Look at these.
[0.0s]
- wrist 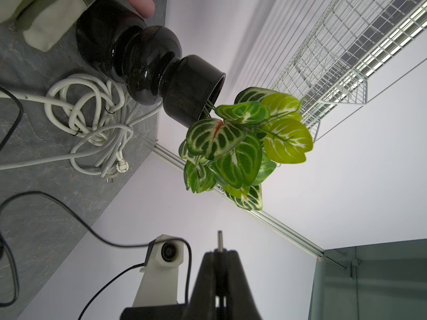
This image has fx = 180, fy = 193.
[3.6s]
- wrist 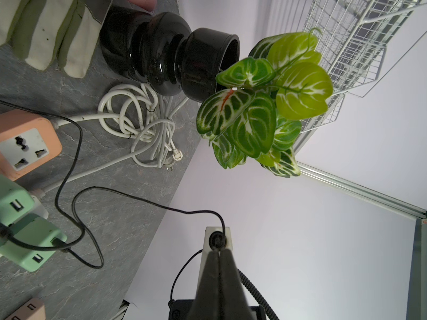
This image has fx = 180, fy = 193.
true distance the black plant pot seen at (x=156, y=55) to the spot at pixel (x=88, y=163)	20.0 cm
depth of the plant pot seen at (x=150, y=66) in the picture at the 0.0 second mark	22.4 cm
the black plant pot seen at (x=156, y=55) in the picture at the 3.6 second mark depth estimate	23.0 cm
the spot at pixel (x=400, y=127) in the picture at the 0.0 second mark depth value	34.8 cm
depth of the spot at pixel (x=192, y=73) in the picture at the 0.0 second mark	22.2 cm
